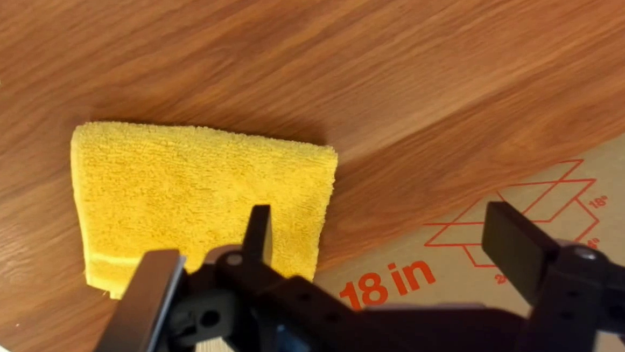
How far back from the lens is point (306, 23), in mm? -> 246 mm.
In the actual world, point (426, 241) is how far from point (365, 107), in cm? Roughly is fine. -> 14 cm.
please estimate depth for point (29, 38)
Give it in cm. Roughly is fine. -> 23 cm.
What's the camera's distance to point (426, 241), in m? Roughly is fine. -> 0.34 m.
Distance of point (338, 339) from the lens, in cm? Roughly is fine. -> 8 cm.
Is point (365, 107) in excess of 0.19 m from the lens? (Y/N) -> Y.
